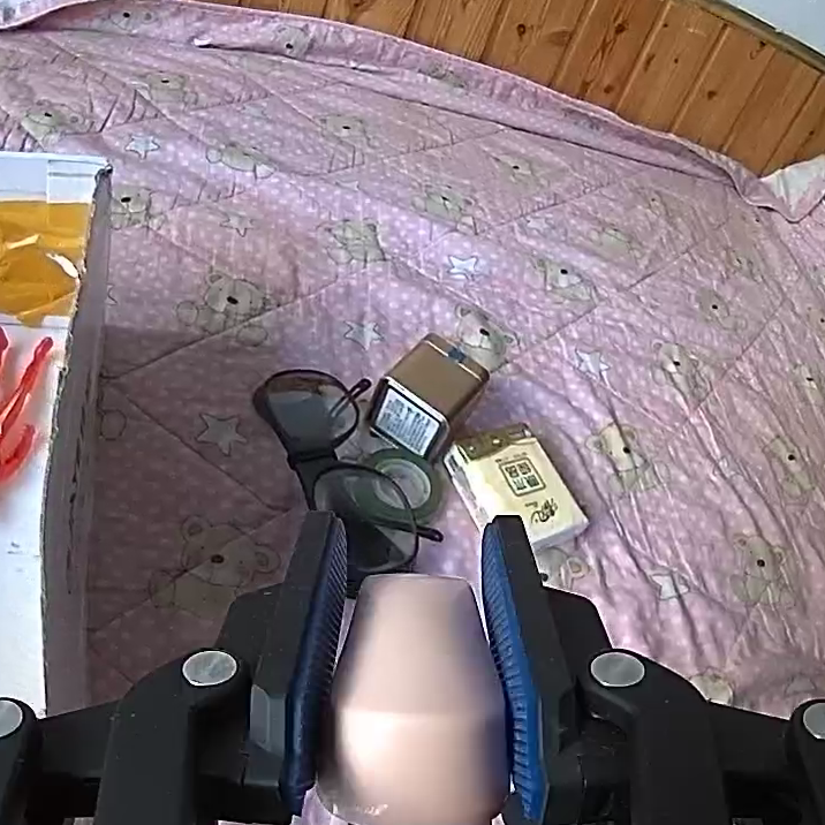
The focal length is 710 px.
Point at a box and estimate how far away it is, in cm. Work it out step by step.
Pixel: (426, 393)
Edges: (395, 442), (457, 346)
Span in the image = √((457 − 395)² + (442 − 346)²) = 114 px
Real span ≈ 6.6 cm
Depth = focal length × real span ÷ span in the image = 710 × 6.6 ÷ 114 = 41.1 cm
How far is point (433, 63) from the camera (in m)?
0.742
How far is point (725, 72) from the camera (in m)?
0.789
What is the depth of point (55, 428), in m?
0.209
